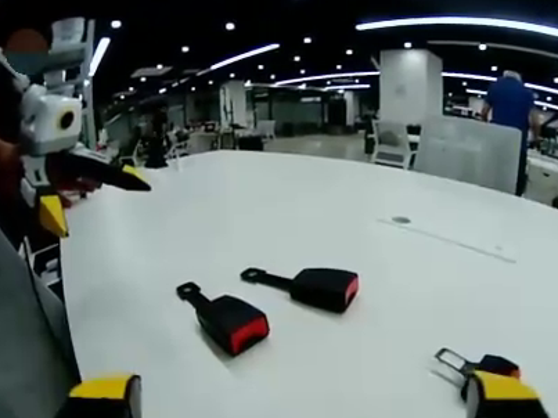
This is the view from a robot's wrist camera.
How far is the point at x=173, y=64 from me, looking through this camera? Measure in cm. 563.8
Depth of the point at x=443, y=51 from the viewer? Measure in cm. 460.6
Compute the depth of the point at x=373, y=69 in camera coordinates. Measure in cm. 560.1
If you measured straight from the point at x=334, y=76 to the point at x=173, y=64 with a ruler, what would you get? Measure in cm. 353.4
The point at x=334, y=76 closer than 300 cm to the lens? no
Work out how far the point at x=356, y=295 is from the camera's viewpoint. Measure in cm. 33.7
